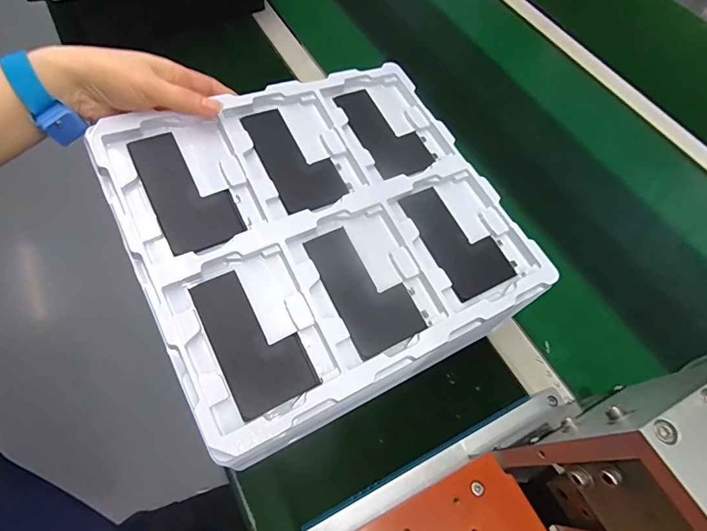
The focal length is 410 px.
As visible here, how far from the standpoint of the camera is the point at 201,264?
0.303 meters

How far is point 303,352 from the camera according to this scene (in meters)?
0.311

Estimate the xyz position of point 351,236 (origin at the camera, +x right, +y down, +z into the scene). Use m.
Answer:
(-0.003, -0.025, 0.352)

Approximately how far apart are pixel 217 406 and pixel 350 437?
0.521 feet

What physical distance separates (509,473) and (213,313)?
238 mm

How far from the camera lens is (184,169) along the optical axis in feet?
1.074

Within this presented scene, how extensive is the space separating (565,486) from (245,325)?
23.7 centimetres

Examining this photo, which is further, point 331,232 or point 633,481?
point 331,232

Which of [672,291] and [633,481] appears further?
[672,291]

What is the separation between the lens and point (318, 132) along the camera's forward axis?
0.384 metres

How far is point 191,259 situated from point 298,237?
87 mm

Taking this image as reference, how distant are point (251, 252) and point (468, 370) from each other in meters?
0.268

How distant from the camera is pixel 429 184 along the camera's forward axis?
39.3cm

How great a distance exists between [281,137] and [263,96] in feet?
0.143

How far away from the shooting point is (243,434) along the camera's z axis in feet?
0.907

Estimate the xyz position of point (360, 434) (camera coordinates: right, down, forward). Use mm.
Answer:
(5, 163, 394)

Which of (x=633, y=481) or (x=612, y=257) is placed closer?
(x=633, y=481)

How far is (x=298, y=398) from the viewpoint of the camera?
0.296 m

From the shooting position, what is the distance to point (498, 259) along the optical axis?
381 millimetres

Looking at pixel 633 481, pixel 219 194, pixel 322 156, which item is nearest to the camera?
pixel 633 481

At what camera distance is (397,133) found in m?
0.412

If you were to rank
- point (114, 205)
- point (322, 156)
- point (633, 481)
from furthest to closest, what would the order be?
point (322, 156)
point (114, 205)
point (633, 481)

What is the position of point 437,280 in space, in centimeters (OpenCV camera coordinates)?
(7.0, 1.2, 35.4)
